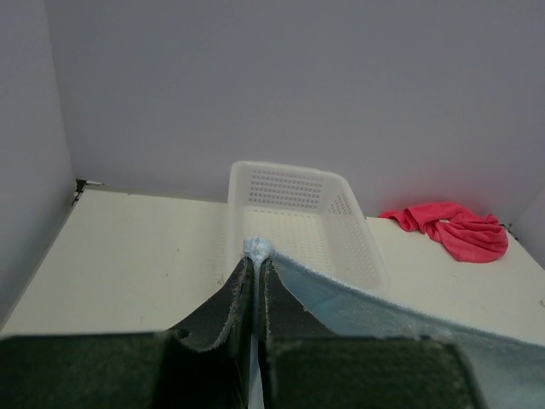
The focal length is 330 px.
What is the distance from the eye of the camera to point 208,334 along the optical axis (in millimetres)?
70

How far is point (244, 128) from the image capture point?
70.1cm

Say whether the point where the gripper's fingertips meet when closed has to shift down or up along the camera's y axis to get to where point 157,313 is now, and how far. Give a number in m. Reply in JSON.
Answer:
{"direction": "down", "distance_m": 0.142}

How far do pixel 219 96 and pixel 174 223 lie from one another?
0.271 metres

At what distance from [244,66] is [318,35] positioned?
0.146 meters

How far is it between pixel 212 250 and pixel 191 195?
0.645ft

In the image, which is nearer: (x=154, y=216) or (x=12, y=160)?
(x=12, y=160)

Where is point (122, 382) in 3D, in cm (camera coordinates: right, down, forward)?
(-1.4, 1.6, 3.0)

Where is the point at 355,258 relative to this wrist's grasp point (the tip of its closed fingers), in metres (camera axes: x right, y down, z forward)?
(0.153, 0.071, 0.472)

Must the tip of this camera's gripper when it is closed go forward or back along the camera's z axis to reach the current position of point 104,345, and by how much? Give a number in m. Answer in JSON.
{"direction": "back", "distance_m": 0.116}

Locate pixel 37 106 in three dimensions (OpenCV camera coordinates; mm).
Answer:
(-402, -167, 548)

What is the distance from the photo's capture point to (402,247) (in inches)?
30.46

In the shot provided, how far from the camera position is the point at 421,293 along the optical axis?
0.669 m

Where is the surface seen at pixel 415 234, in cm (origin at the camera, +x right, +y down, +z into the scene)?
(34.2, 6.8, 82.6)

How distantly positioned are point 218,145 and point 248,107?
0.106 metres

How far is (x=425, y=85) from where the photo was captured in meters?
0.683

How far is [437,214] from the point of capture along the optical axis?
853mm

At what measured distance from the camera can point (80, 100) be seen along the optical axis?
63.3 centimetres

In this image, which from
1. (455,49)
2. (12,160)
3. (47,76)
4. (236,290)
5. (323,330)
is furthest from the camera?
(455,49)

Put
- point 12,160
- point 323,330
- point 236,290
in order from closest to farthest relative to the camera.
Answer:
point 323,330 < point 236,290 < point 12,160

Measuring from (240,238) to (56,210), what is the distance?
1.229 ft

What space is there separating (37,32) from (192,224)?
41.1 centimetres

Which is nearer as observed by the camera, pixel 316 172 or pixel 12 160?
pixel 12 160

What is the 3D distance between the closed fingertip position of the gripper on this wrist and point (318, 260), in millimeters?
545

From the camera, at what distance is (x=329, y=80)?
65.7 centimetres

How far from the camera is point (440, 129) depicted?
29.61 inches

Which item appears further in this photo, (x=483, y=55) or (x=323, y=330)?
(x=483, y=55)
